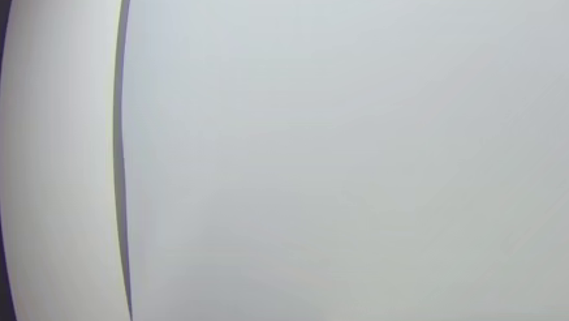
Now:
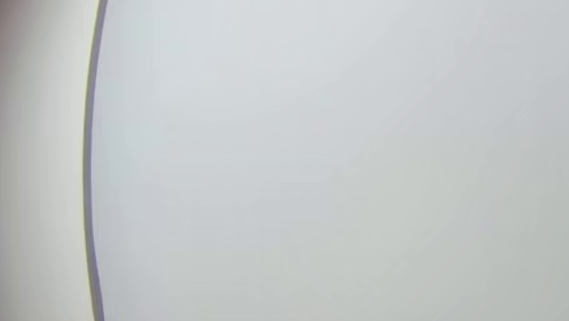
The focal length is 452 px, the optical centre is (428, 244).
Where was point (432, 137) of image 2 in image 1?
out of view
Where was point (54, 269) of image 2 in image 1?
[76, 157]
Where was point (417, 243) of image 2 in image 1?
[449, 90]
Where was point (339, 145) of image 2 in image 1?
[373, 3]
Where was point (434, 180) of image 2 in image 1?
[466, 32]
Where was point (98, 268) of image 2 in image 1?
[122, 146]
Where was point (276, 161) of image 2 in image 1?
[311, 20]
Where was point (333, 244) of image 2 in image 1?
[365, 94]
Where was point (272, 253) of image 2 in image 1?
[302, 107]
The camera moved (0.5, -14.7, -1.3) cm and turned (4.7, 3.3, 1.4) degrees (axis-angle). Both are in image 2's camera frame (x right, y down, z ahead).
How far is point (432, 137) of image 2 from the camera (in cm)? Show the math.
Match in image 1: out of view, so can't triangulate
Depth ≈ 56.1 cm
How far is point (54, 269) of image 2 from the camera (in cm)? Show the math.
Match in image 1: (76, 157)
Lens distortion: too large to triangulate
Depth ≈ 65.3 cm
